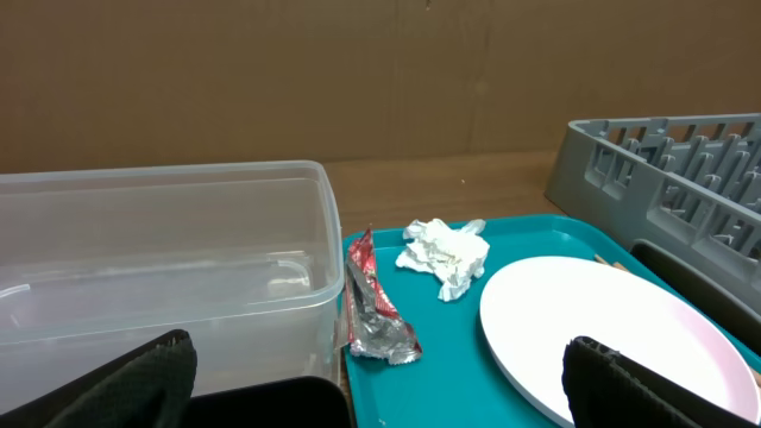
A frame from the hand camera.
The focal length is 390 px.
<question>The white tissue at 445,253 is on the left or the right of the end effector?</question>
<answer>Right</answer>
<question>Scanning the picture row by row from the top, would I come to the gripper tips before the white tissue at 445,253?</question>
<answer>No</answer>
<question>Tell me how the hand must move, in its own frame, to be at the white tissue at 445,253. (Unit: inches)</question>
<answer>Right: 2.4 inches, then down: 4.9 inches, then forward: 9.8 inches</answer>
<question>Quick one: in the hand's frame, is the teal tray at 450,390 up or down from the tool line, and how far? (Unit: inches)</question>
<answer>Down: 6.2 inches</answer>
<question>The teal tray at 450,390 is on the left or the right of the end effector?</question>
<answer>Right</answer>
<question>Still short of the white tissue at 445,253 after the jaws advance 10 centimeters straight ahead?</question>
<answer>Yes</answer>
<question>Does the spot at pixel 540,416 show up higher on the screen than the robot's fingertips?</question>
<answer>No</answer>
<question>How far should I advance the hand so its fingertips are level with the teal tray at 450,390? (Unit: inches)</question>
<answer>About 4.7 inches</answer>
